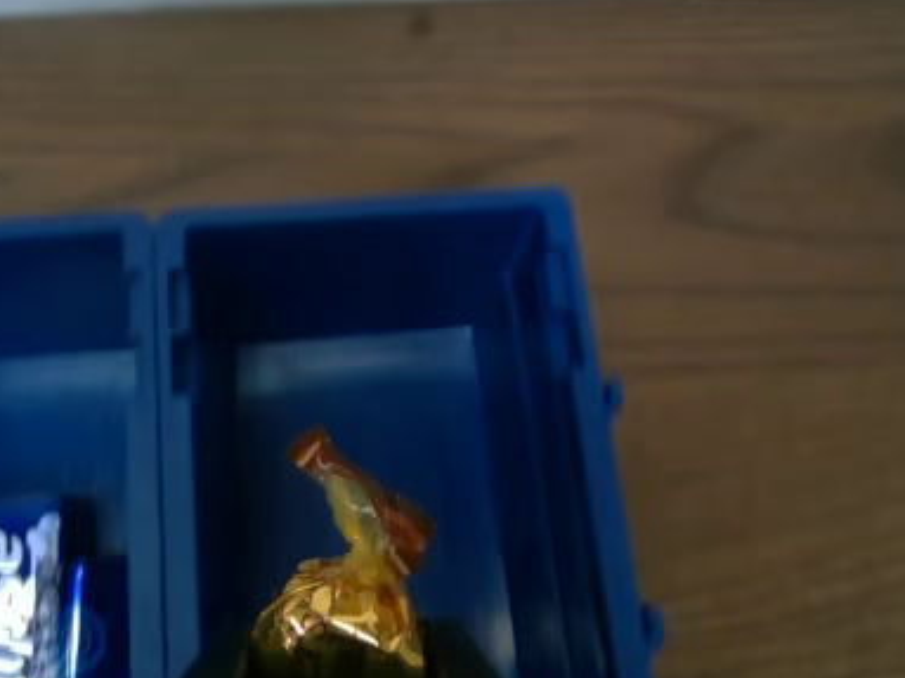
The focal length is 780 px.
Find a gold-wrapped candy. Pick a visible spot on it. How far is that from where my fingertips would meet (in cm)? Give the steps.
Where the fingertips would meet: at (359, 621), depth ≈ 9.9 cm
Gold-wrapped candy: at (339, 646), depth ≈ 7.8 cm
Forward = object depth − fingertip depth = 7.8 − 9.9 = -2.1 cm
Right of the fingertips ≈ -0.2 cm
Down from the fingertips ≈ -0.4 cm
Straight-line distance = √(forward² + right² + down²) = √((-2.1)² + (-0.2)² + (-0.4)²) = 2.1 cm
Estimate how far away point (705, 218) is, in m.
0.284
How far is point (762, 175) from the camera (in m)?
0.290
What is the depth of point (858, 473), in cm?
26.0
